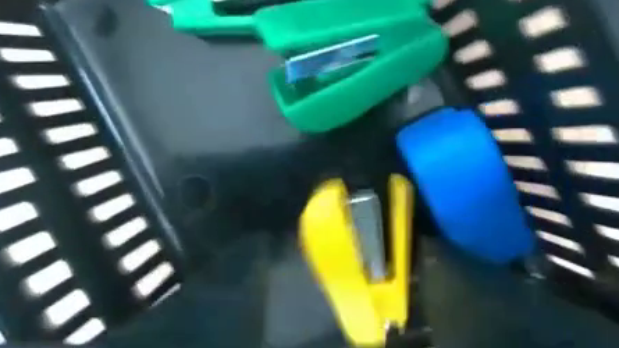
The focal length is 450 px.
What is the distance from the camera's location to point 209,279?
7.8 cm

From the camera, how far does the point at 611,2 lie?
63 mm

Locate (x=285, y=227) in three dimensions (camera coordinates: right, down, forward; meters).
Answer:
(-0.007, 0.015, 0.125)

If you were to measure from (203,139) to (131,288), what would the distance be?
42mm

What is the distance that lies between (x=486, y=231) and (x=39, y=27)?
0.124 metres

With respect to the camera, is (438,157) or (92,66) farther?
(92,66)

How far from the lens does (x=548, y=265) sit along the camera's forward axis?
0.109m

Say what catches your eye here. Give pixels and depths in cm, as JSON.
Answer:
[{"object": "yellow stapler", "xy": [359, 255], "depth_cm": 11.1}]

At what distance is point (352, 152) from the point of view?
4.67 inches

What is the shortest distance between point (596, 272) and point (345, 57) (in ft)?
0.228

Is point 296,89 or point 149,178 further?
point 149,178

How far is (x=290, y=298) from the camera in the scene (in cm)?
12.6

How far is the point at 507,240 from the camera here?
10.8 centimetres

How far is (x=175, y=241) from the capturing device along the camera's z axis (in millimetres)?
127

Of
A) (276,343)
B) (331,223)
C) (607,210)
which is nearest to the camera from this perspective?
(607,210)

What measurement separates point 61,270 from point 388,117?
8.4 centimetres

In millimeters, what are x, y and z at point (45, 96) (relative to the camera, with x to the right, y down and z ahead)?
(-65, -19, 110)

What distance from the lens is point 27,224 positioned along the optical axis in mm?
93
